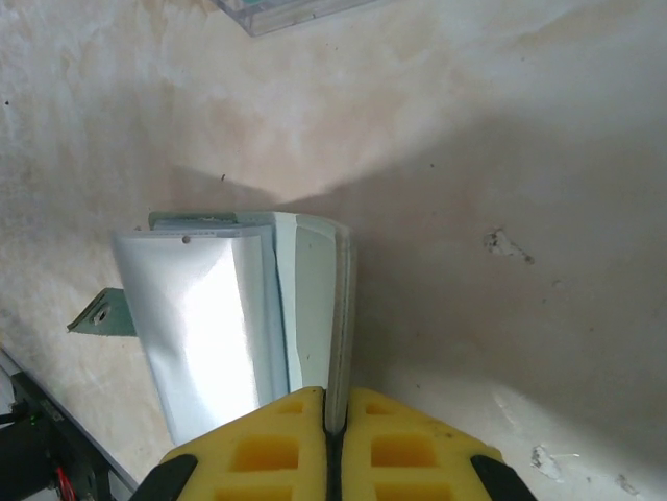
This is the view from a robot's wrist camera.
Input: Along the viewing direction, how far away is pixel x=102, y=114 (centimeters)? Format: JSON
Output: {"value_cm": 21.2}
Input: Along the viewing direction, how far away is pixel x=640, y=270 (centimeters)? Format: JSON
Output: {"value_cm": 8.1}
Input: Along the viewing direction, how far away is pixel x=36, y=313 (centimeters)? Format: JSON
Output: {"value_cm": 35.0}
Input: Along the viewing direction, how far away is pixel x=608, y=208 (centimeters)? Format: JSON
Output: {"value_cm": 8.2}
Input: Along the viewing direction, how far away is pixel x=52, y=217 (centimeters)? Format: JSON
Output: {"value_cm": 28.4}
